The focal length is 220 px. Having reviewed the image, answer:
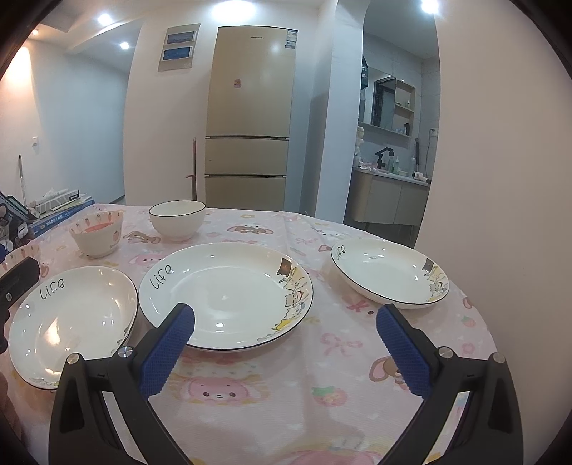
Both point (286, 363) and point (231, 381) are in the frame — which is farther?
point (286, 363)

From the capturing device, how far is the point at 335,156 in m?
1.42

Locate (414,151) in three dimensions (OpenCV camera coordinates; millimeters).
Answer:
(1351, -938, 1878)

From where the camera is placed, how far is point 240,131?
119.7 centimetres

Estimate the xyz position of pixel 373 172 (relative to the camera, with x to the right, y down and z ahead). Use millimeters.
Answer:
(646, -509, 1473)

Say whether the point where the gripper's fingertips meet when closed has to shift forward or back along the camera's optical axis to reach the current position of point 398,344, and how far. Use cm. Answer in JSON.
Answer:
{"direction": "back", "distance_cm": 5.2}

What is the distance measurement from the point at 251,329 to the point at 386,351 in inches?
5.77

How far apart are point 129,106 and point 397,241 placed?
10.200ft

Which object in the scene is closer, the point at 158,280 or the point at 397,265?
the point at 158,280

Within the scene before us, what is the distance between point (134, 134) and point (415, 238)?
2873 millimetres

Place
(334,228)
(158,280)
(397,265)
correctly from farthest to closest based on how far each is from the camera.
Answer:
1. (334,228)
2. (397,265)
3. (158,280)

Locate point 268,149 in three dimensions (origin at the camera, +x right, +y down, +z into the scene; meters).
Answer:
(-0.107, -0.565, 1.270)

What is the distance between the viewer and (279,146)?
1272 mm

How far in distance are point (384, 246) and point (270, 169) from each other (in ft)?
3.52

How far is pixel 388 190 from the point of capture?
61.91 inches

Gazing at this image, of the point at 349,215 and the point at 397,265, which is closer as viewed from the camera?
the point at 397,265

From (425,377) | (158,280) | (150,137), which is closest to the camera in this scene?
(425,377)

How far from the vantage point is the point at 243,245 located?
33.3 centimetres

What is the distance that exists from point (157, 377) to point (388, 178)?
177.4 cm

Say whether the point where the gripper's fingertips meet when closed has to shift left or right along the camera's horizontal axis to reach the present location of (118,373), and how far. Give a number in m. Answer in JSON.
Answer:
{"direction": "left", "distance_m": 0.058}

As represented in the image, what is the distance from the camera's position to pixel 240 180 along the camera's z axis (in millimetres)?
1325

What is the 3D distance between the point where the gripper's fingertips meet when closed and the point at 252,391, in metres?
0.10

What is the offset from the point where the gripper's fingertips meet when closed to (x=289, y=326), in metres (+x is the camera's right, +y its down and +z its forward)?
(0.003, 0.041, 0.062)

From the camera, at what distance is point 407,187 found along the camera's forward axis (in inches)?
62.67

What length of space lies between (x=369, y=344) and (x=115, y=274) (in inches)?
12.50

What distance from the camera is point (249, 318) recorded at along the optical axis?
0.23 m

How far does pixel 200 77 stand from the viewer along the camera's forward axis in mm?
1346
